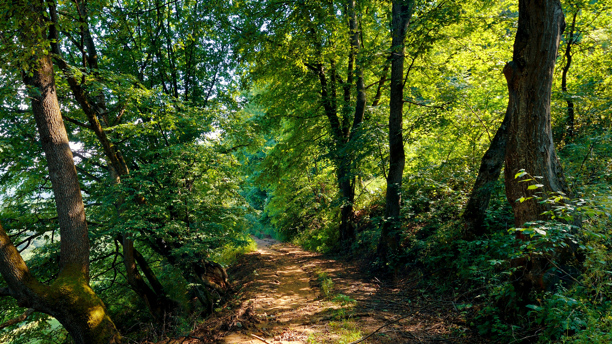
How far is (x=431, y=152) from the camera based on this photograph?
13419 millimetres

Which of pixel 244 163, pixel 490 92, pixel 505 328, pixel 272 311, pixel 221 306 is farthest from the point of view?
pixel 244 163

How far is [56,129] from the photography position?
5.49 m

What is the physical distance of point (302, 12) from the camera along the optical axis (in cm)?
536

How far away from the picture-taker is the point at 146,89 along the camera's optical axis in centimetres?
752

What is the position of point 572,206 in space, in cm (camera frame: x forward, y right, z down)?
(382, 278, 37)

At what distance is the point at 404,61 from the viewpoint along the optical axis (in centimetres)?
968

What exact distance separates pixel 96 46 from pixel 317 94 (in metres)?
7.79

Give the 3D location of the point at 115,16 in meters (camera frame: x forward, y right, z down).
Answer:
(8.47, -5.12, -4.14)

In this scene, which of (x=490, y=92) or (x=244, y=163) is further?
(x=244, y=163)

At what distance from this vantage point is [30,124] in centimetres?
726

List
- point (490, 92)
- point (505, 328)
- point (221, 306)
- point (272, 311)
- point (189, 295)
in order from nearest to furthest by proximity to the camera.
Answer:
1. point (505, 328)
2. point (272, 311)
3. point (221, 306)
4. point (189, 295)
5. point (490, 92)

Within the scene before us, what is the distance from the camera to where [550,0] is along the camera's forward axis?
15.6ft

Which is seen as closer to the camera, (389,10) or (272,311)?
(272,311)

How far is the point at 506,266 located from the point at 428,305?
1.55 meters

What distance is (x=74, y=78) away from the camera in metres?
6.99

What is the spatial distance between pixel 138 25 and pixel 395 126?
865 centimetres

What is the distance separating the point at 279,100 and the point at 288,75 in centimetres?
127

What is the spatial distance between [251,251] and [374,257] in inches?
297

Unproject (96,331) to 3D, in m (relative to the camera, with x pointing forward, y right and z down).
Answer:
(5.10, -3.44, 2.61)

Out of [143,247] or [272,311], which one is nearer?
[272,311]

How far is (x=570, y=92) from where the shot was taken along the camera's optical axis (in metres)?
9.04

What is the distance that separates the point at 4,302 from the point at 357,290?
28.9ft
